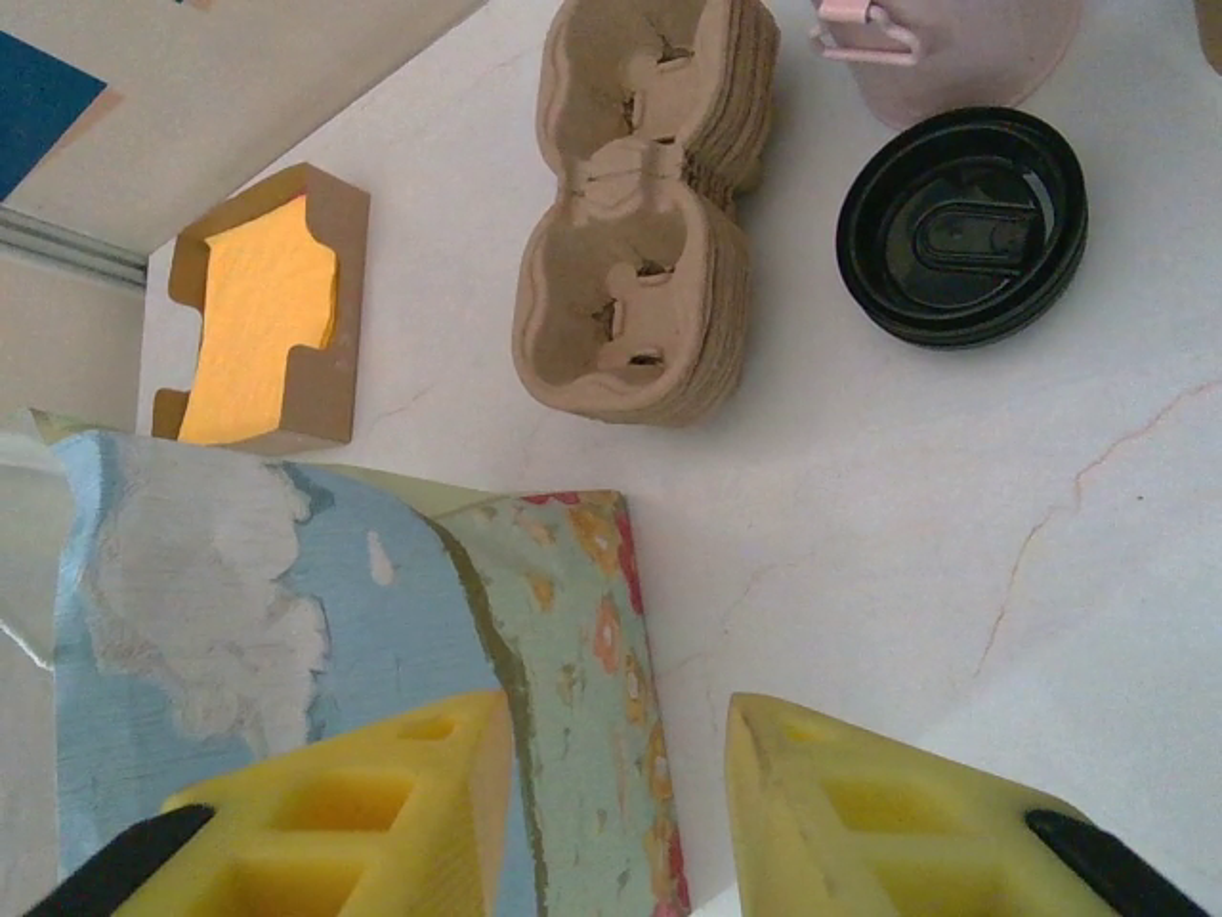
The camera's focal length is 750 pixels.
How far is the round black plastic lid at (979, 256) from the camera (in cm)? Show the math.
True size ≈ 9.2 cm
Opposite edges: (915, 128), (1016, 329)
Size in pixels = √((1016 − 915)² + (329 − 128)²) = 225 px
Distance = focal length × true size / size in pixels = 750 × 9.2 / 225 = 30.7 cm
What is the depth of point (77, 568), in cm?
18.9
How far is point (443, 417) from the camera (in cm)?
51.0
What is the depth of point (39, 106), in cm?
65.3
